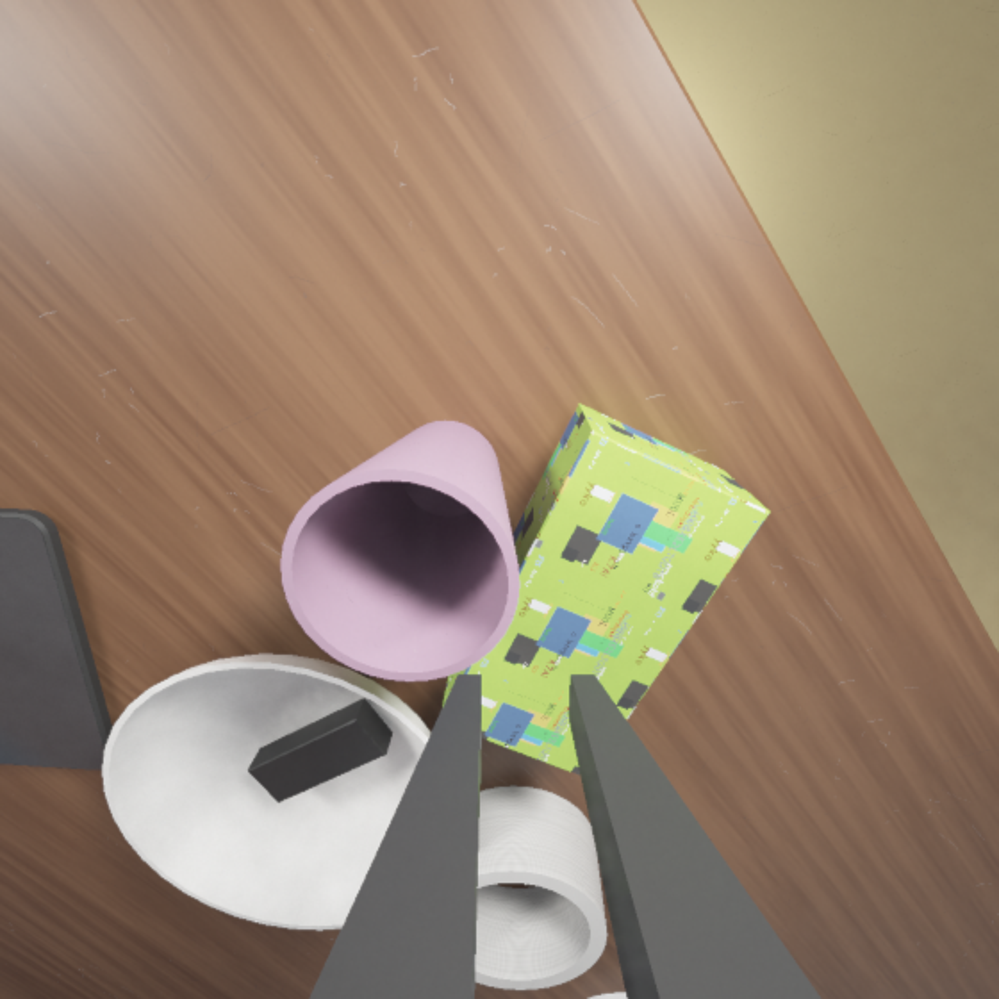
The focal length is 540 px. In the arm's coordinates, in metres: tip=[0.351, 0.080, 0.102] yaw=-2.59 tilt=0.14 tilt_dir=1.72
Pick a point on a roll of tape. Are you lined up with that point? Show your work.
Roll of tape: pixel (534, 917)
Where the gripper would land: (525, 595)
Error right in the image ≈ 0.012 m
Error up in the image ≈ -0.234 m
Image right, in the arm's axes = (cos(yaw), sin(yaw)) = (cos(-2.59), sin(-2.59)) = (-0.852, -0.524)
Image up, in the arm's axes = (-sin(yaw), cos(yaw)) = (0.524, -0.852)
Move = error right * image right + error up * image up = 0.012 * (-0.852, -0.524) + (-0.234) * (0.524, -0.852) = (-0.133, 0.193) m
Goal = tip + move = (0.351, 0.080) + (-0.133, 0.193) = (0.218, 0.273) m
Length of the move = sqrt((-0.133)^2 + 0.193^2) = 0.234 m
Lined up (within 0.02 m)? 0.234 >= 0.02, so no
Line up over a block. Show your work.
Block: pixel (321, 751)
Where the gripper would land: (525, 595)
Error right in the image ≈ -0.098 m
Error up in the image ≈ -0.110 m
Image right, in the arm's axes = (cos(yaw), sin(yaw)) = (cos(-2.59), sin(-2.59)) = (-0.852, -0.524)
Image up, in the arm's axes = (-sin(yaw), cos(yaw)) = (0.524, -0.852)
Move = error right * image right + error up * image up = -0.098 * (-0.852, -0.524) + (-0.110) * (0.524, -0.852) = (0.026, 0.145) m
Goal = tip + move = (0.351, 0.080) + (0.026, 0.145) = (0.377, 0.225) m
Length of the move = sqrt(0.026^2 + 0.145^2) = 0.147 m
Already lined up (within 0.02 m)? 0.147 >= 0.02, so no
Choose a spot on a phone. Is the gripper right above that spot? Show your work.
Phone: pixel (45, 653)
Where the gripper would land: (525, 595)
Error right in the image ≈ -0.241 m
Error up in the image ≈ -0.067 m
Image right, in the arm's axes = (cos(yaw), sin(yaw)) = (cos(-2.59), sin(-2.59)) = (-0.852, -0.524)
Image up, in the arm's axes = (-sin(yaw), cos(yaw)) = (0.524, -0.852)
Move = error right * image right + error up * image up = -0.241 * (-0.852, -0.524) + (-0.067) * (0.524, -0.852) = (0.170, 0.183) m
Goal = tip + move = (0.351, 0.080) + (0.170, 0.183) = (0.521, 0.263) m
Length of the move = sqrt(0.170^2 + 0.183^2) = 0.250 m
Lined up (within 0.02 m)? 0.250 >= 0.02, so no
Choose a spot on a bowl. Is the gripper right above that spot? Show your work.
Bowl: pixel (227, 816)
Where the gripper would land: (525, 595)
Error right in the image ≈ -0.160 m
Error up in the image ≈ -0.167 m
Image right, in the arm's axes = (cos(yaw), sin(yaw)) = (cos(-2.59), sin(-2.59)) = (-0.852, -0.524)
Image up, in the arm's axes = (-sin(yaw), cos(yaw)) = (0.524, -0.852)
Move = error right * image right + error up * image up = -0.160 * (-0.852, -0.524) + (-0.167) * (0.524, -0.852) = (0.049, 0.226) m
Goal = tip + move = (0.351, 0.080) + (0.049, 0.226) = (0.400, 0.306) m
Length of the move = sqrt(0.049^2 + 0.226^2) = 0.231 m
Lined up (within 0.02 m)? 0.231 >= 0.02, so no
